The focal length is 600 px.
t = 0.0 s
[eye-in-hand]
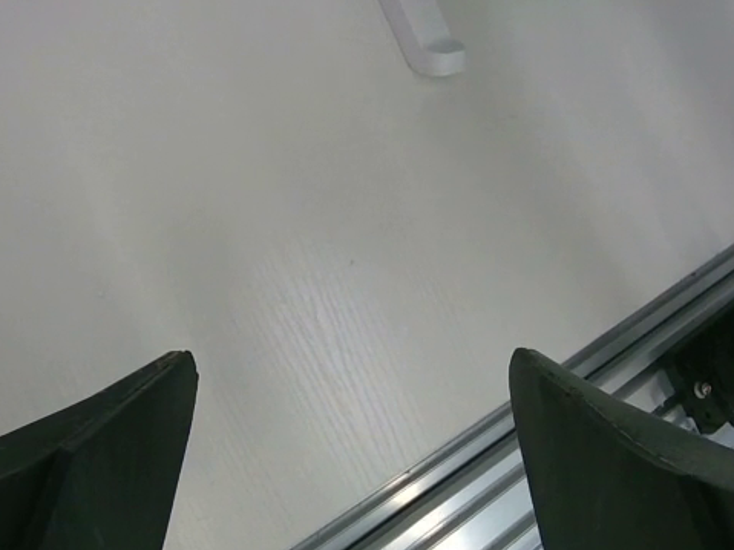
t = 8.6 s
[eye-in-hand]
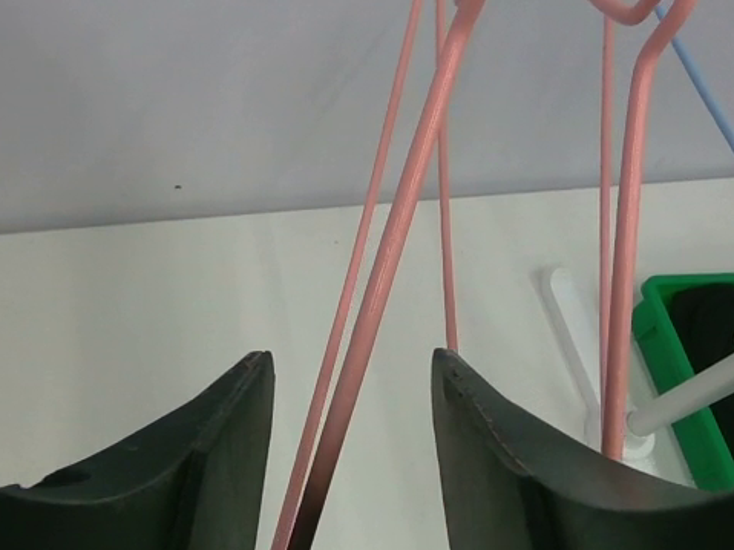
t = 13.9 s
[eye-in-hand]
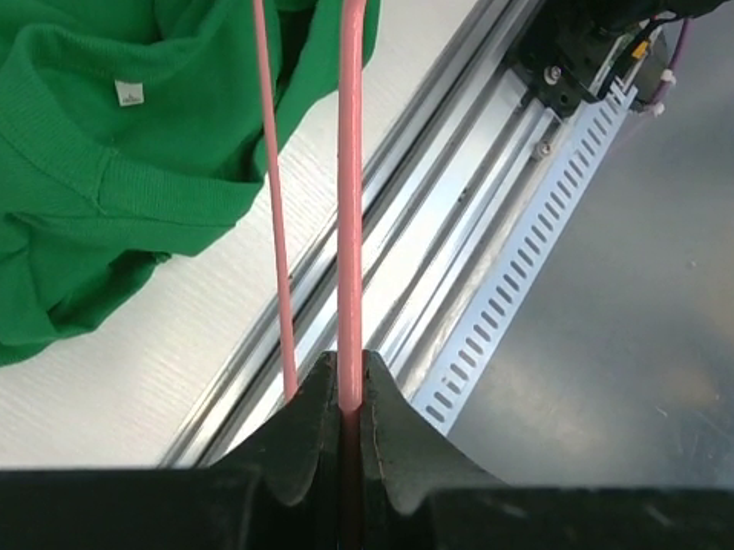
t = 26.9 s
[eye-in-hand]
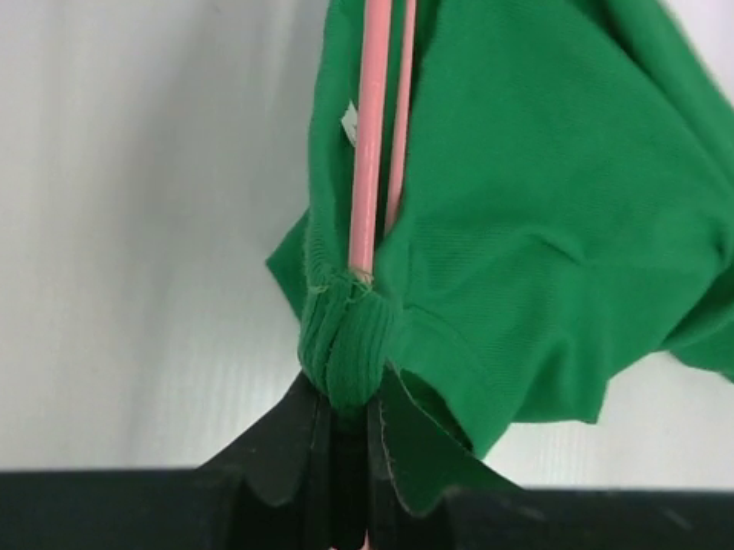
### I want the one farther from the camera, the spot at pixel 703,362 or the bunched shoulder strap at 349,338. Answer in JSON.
{"result": "spot at pixel 703,362"}

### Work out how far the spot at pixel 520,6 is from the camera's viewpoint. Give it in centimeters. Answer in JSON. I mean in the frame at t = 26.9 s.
{"result_cm": 26.1}

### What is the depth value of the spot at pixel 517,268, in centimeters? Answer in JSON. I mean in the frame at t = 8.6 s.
{"result_cm": 68.1}

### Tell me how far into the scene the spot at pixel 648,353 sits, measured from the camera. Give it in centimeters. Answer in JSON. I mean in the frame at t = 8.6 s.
{"result_cm": 63.4}

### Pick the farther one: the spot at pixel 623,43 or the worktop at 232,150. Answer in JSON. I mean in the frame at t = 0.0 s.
{"result": "spot at pixel 623,43"}

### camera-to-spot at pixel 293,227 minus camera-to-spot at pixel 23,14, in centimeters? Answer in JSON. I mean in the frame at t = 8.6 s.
{"result_cm": 24.4}

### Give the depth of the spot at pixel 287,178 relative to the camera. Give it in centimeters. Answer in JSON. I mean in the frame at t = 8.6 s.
{"result_cm": 62.3}

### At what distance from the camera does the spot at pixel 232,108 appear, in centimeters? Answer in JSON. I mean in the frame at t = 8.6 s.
{"result_cm": 52.4}

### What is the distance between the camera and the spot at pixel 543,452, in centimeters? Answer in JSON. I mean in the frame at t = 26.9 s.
{"result_cm": 31.3}

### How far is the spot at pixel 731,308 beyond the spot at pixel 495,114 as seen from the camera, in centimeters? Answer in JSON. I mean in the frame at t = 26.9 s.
{"result_cm": 4.1}

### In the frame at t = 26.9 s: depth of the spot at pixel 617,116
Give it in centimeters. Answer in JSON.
{"result_cm": 27.3}

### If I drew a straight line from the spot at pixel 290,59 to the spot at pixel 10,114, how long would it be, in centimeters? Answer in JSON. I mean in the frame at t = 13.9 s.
{"result_cm": 15.3}

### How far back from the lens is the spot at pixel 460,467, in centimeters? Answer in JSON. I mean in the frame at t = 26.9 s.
{"result_cm": 7.9}

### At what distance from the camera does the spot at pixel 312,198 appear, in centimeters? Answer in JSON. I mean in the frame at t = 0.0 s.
{"result_cm": 36.2}

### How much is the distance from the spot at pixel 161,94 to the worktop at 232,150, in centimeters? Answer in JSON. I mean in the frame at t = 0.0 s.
{"result_cm": 4.9}

